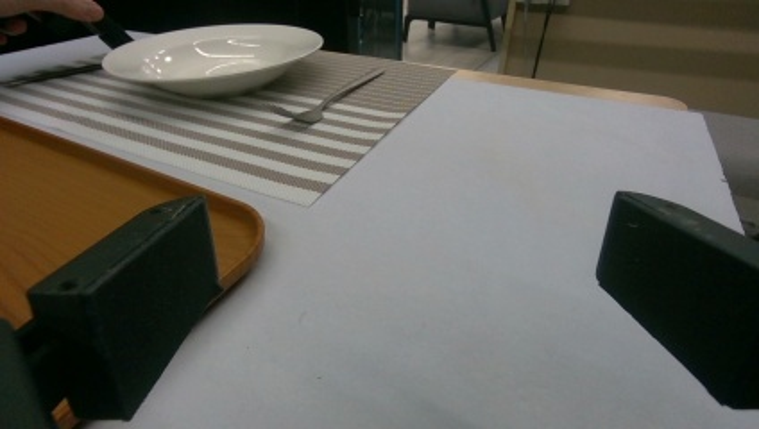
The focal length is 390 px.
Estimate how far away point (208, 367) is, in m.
0.149
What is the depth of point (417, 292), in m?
0.177
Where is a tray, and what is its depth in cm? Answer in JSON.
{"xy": [74, 192], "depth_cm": 24.1}
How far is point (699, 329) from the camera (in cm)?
6.8
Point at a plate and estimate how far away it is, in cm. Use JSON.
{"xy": [219, 59], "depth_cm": 45.5}
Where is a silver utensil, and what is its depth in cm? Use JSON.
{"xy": [308, 117], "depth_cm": 33.8}
